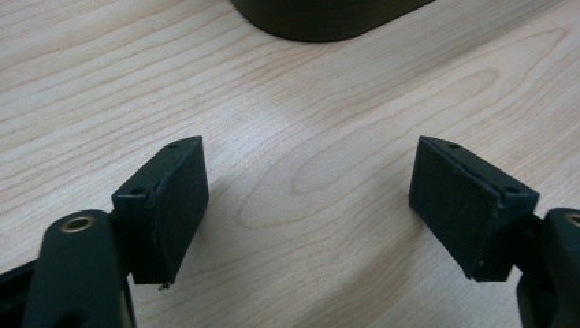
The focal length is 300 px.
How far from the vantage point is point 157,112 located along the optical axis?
11.7cm

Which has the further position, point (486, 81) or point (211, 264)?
point (486, 81)

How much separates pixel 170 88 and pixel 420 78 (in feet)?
0.345

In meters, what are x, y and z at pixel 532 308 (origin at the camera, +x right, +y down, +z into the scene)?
(0.050, 0.030, 0.060)

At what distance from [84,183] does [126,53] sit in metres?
0.061

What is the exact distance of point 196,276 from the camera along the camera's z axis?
3.60 inches

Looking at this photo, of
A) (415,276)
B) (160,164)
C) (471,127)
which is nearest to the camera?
(160,164)

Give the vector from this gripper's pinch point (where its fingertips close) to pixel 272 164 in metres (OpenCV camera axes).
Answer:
(-0.011, 0.005, 0.000)

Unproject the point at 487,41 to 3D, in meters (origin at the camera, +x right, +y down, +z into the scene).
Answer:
(0.091, -0.057, 0.136)

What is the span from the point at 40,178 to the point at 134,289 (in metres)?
0.055

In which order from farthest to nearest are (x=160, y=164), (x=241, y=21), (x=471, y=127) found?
(x=241, y=21) > (x=471, y=127) > (x=160, y=164)

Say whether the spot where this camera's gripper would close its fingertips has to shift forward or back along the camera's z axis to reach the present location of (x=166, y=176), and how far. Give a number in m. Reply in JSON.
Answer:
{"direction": "back", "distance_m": 0.041}

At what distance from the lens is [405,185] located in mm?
105

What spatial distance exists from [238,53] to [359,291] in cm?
10.6

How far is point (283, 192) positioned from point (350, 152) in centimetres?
2.9

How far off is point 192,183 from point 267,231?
0.102 ft

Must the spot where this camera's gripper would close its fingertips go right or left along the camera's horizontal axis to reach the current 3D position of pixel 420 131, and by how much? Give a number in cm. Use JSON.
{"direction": "right", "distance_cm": 4.6}

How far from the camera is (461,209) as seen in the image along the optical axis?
0.235 ft

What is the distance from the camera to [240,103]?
0.391 ft

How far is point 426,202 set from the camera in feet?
0.281

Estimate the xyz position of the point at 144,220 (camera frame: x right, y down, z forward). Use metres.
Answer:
(-0.030, 0.012, 0.061)

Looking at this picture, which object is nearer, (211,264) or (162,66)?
(211,264)

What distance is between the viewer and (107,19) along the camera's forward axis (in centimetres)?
13.9

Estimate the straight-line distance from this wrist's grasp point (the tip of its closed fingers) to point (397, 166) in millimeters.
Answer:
35

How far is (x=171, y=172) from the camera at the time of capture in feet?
0.225

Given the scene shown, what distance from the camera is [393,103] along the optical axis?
120 millimetres

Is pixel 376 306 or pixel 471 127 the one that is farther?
pixel 471 127
